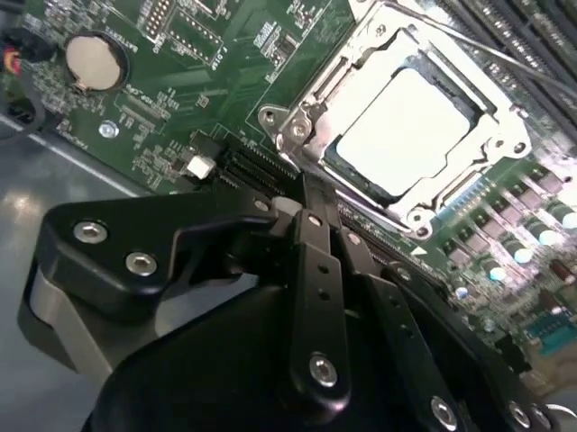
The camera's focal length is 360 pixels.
If I'm looking through this camera, how far away is the metal-framed socket at (310,122) in cm? Answer in JSON.
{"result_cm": 14.6}
If I'm looking through this camera, how far away is the green motherboard at (172,107) in cm? Answer in JSON.
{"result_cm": 15.0}
If I'm looking through this camera, how far away is the cpu at (407,126) in cm? Answer in JSON.
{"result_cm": 14.4}
